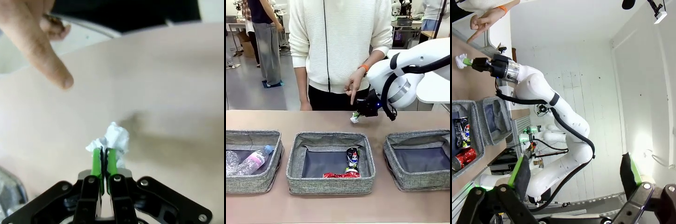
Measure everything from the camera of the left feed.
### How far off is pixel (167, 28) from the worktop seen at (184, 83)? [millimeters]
approx 60 millimeters

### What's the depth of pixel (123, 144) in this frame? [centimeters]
That's 15.5 centimeters.

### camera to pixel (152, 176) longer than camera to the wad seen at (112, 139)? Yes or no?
yes

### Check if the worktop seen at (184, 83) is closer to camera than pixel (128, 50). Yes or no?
yes

